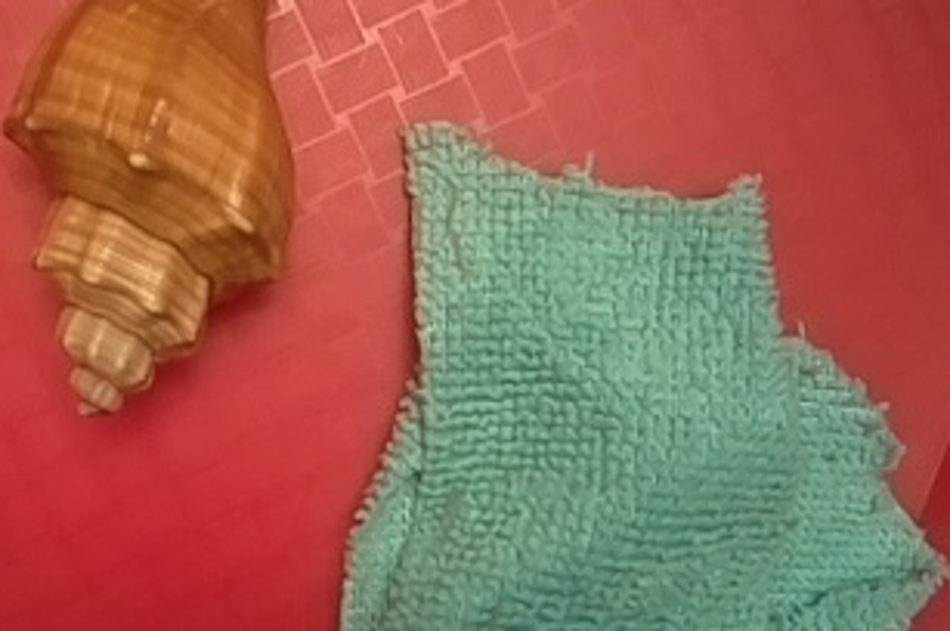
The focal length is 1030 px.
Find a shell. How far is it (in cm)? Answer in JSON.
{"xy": [143, 109], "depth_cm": 10.3}
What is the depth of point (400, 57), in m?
0.135
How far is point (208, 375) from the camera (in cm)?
13.8
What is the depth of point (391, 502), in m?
0.140
